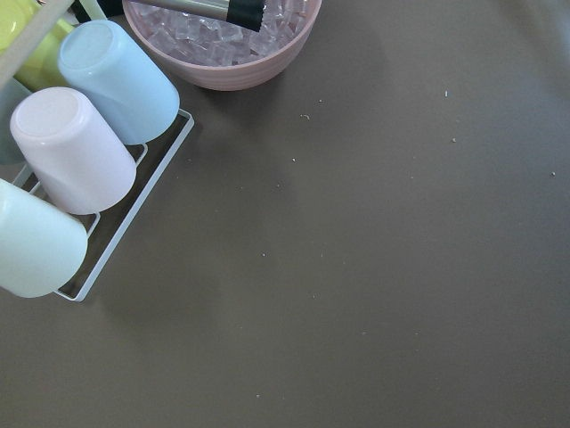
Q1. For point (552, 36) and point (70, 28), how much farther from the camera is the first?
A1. About 0.160 m further away.

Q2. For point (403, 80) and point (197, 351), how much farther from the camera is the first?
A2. About 0.086 m further away.

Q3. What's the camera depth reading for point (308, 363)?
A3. It's about 0.394 m away.

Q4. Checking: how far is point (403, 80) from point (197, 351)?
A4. roughly 0.373 m

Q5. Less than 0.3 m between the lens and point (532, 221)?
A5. no

